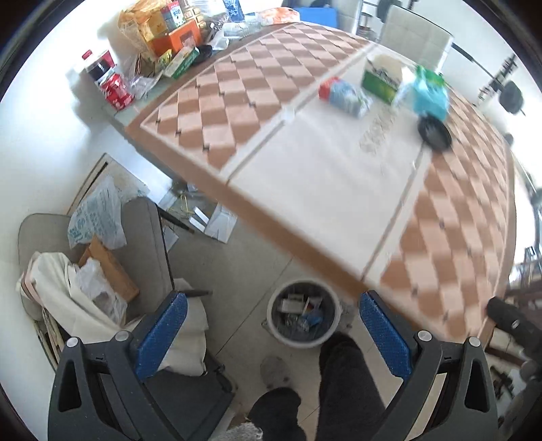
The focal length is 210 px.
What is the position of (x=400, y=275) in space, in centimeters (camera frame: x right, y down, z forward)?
(18.2, 6.1, 25.7)

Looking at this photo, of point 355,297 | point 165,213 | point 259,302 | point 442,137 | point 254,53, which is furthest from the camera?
point 259,302

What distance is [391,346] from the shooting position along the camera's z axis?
0.070 meters

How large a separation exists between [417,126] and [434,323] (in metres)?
0.389

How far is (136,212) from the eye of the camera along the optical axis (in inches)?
24.65

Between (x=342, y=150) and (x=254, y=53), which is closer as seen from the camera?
(x=342, y=150)

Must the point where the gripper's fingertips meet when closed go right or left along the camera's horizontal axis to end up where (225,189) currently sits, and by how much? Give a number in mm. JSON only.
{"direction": "left", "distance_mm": 74}

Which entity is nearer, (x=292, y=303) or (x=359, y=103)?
(x=359, y=103)

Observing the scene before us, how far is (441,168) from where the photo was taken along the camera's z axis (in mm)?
305

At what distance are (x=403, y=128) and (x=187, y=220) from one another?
1033 millimetres

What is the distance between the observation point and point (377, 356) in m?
0.823

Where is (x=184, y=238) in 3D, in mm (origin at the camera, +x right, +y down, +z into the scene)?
(-477, 31, 1051)

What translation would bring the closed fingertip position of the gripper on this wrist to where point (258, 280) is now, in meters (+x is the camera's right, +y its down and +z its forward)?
(-0.070, 0.190, 0.839)

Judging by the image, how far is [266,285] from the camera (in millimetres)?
962

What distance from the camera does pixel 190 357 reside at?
2.138ft

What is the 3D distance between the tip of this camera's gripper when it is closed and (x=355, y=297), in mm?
177

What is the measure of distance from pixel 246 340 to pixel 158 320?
0.940m

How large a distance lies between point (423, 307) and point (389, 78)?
43.1 cm

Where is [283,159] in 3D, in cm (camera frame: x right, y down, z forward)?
(1.6, -11.5, 32.0)

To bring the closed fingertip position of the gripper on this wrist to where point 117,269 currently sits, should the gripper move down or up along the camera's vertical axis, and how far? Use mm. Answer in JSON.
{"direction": "down", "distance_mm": 72}

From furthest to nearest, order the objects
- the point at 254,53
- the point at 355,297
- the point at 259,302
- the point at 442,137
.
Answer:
1. the point at 259,302
2. the point at 254,53
3. the point at 442,137
4. the point at 355,297

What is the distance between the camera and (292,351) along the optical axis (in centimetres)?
86.1

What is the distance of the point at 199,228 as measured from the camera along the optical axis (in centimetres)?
96.7

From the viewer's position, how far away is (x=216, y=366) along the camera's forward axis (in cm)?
83.0

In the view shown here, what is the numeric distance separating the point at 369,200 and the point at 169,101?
495 mm

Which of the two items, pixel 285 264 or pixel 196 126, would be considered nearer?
pixel 196 126

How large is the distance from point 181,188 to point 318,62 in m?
0.878
